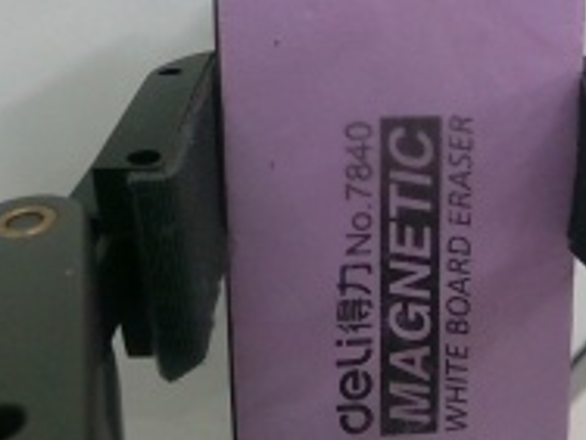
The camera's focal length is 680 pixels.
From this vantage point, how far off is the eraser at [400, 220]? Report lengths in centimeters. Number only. 9.7
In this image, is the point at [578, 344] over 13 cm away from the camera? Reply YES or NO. YES.
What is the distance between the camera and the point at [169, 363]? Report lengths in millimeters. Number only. 83
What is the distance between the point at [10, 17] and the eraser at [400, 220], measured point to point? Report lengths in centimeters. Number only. 7.8
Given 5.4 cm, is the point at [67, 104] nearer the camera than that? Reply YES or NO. NO.
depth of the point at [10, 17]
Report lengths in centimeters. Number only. 12.1
